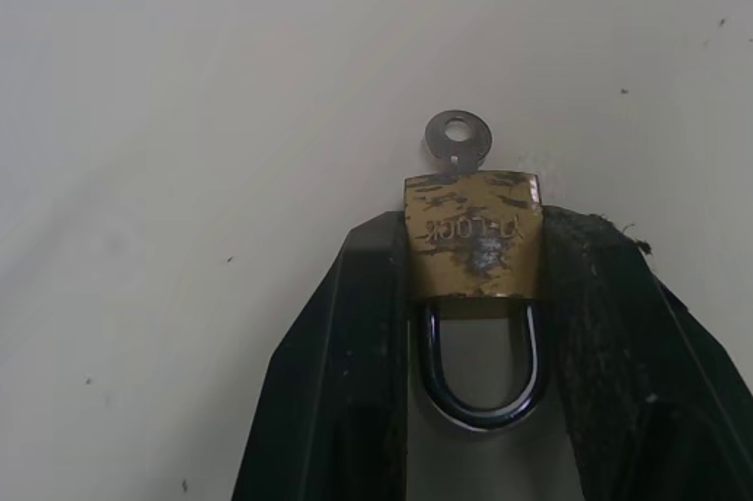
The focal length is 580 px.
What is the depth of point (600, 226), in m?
0.083
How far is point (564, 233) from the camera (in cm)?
8.3
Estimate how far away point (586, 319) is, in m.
0.072
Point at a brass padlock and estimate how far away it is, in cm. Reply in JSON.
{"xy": [472, 222], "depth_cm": 9.1}
